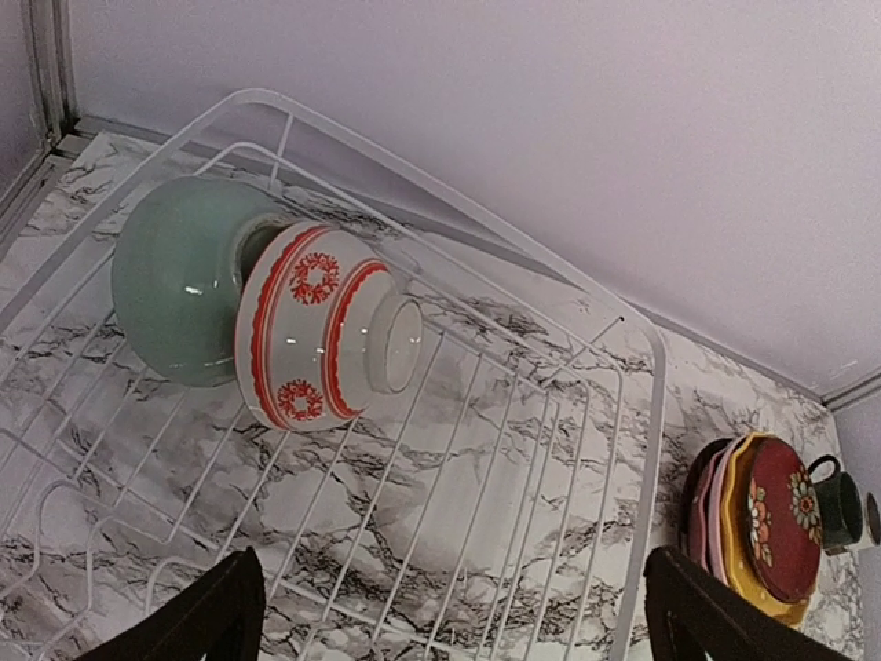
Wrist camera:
- To grab the red-patterned bowl at pixel (328,336), do I steer left or right?
- left
- How far ahead, along the approach direction, is the red-patterned bowl at pixel (328,336) from the gripper fingers? [meters]
- 0.117 metres
- Does the end effector have to travel left to line up with the dish rack at pixel (114,519)?
- yes
- Would moving the gripper 0.13 metres in its pointing direction leave it still before the dish rack at pixel (114,519)?
- no
